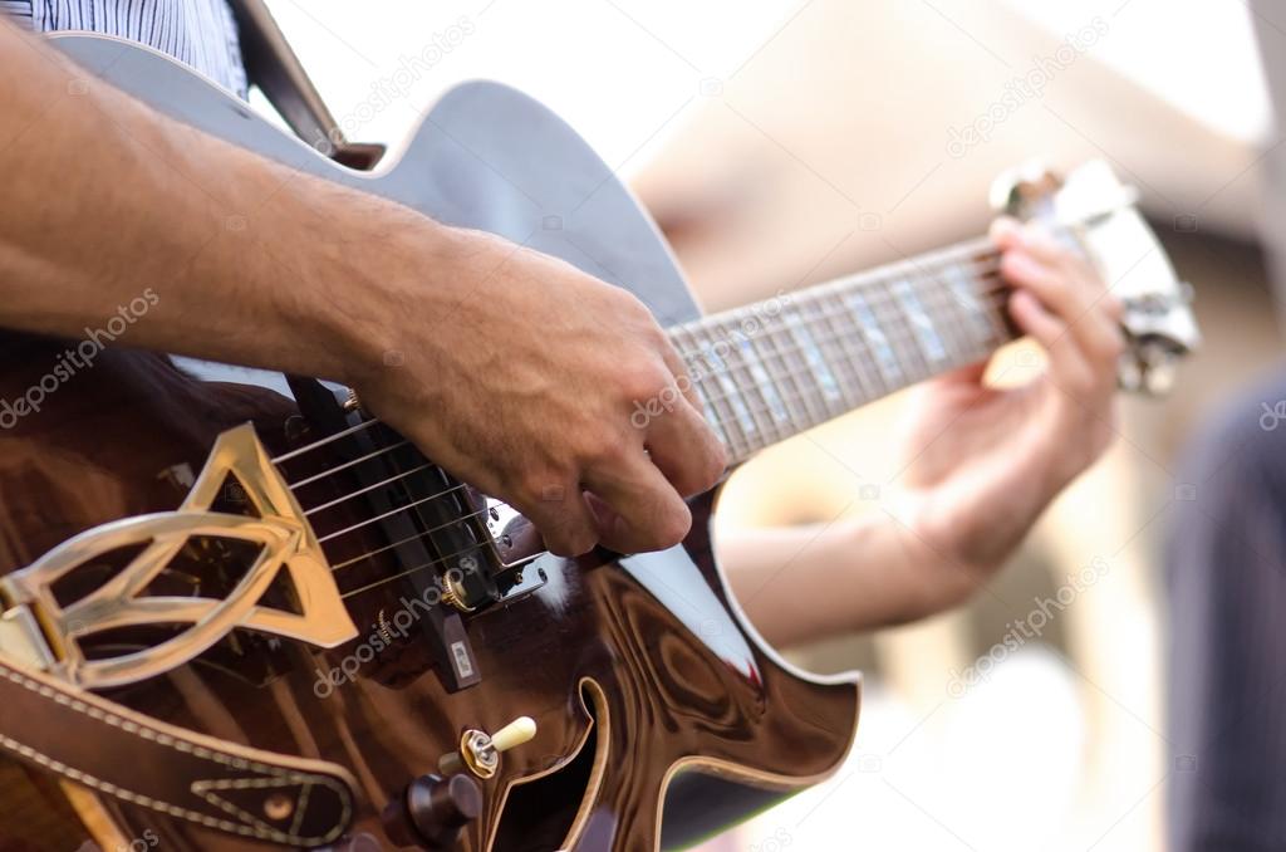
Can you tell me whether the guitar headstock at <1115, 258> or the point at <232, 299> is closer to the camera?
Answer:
Going with the point at <232, 299>.
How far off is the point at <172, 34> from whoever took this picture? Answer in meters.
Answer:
0.613 m, roughly.
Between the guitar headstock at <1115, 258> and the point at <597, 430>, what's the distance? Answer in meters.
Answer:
My estimate is 0.393 m.
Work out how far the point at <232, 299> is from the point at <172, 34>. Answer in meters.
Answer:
Around 0.116 m, point to point.
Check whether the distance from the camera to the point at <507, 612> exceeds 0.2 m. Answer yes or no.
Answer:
Yes
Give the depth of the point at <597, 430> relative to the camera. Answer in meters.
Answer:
I'd estimate 0.578 m.
